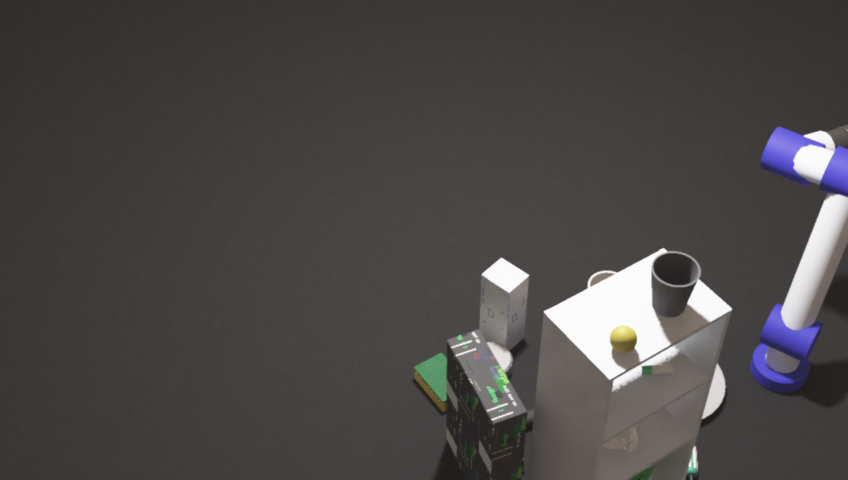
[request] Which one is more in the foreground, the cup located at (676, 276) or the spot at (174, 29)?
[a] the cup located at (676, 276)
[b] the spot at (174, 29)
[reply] [a]
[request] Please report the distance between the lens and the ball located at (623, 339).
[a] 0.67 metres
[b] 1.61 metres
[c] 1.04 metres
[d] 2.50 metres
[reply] [b]
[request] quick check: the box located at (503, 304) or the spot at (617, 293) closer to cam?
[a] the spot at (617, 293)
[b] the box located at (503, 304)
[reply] [a]
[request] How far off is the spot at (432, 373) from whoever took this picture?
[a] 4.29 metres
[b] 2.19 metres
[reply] [b]
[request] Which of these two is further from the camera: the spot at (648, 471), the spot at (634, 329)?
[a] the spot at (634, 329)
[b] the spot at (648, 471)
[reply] [b]
